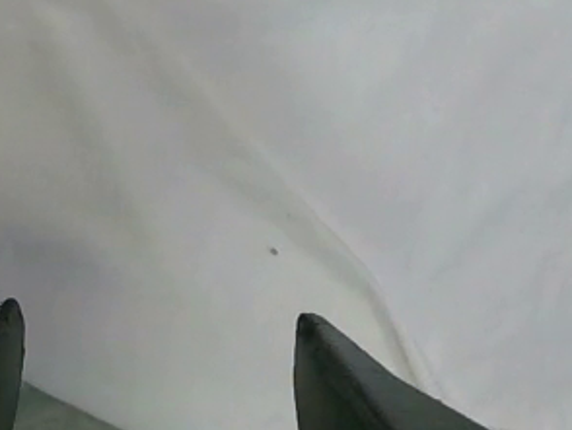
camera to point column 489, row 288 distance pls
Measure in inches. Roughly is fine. roughly 16 inches
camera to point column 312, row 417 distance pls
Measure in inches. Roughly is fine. roughly 5 inches
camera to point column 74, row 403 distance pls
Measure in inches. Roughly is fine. roughly 11 inches
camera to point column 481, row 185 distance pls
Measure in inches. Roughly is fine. roughly 15 inches
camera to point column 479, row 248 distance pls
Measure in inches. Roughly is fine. roughly 16 inches
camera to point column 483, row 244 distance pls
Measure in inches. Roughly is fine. roughly 16 inches
